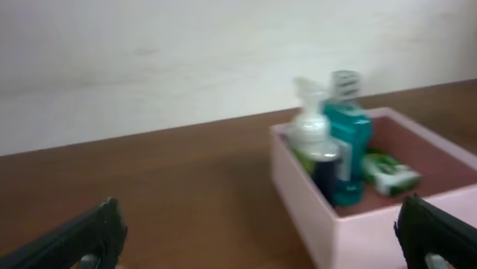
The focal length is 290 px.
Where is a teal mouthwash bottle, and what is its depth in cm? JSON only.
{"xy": [351, 122], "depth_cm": 33.3}
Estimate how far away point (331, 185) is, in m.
0.34
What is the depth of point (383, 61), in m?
0.72
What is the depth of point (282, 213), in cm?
37.8
